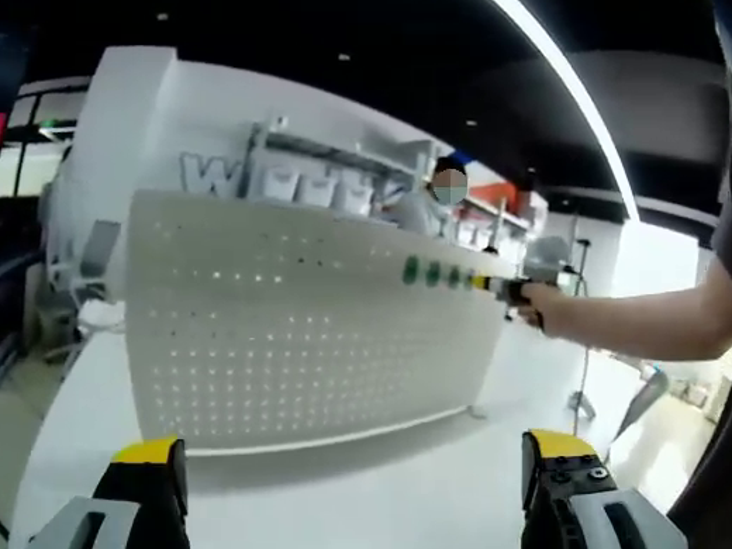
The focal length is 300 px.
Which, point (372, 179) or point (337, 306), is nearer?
point (337, 306)

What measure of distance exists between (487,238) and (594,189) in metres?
2.292

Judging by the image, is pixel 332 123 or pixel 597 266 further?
pixel 597 266

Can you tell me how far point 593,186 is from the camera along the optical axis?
3.538 metres

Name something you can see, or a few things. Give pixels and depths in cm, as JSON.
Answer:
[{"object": "white pegboard mounting plate", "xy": [304, 328], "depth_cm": 39.5}]

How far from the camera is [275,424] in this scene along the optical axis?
40.1cm

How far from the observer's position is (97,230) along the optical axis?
4.783 feet

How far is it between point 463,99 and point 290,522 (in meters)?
3.246

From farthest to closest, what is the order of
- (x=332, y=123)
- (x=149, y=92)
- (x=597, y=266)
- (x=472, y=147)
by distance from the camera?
(x=597, y=266) > (x=472, y=147) > (x=332, y=123) > (x=149, y=92)

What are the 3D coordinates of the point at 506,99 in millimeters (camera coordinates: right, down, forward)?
(1375, -1730, 2329)

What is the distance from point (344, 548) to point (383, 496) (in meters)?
0.118

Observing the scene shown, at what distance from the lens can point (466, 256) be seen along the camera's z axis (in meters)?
0.530

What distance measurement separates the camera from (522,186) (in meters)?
4.457

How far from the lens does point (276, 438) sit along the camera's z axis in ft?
1.337

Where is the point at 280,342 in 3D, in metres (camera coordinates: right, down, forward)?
(-0.113, 0.090, 0.381)

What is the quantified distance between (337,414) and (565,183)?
497.3cm

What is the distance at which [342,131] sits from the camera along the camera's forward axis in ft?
9.480

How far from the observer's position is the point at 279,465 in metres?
0.376
